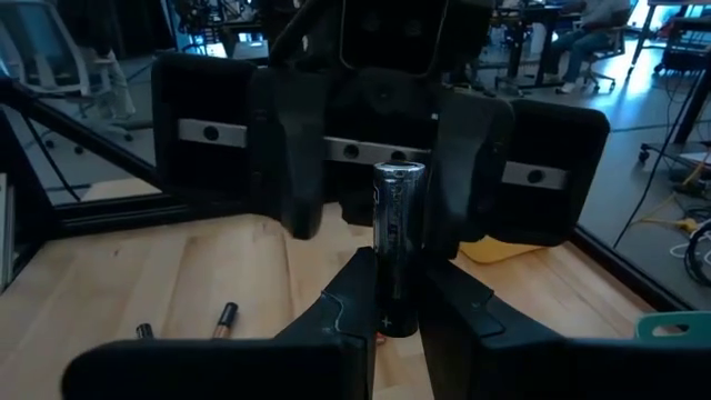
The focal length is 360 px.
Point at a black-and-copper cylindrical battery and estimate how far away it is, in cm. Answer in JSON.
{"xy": [401, 181], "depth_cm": 9.0}
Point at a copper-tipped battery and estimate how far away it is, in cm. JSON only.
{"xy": [223, 329], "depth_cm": 36.5}
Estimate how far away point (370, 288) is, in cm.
7.8
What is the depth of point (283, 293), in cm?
42.2
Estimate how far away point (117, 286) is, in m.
0.435
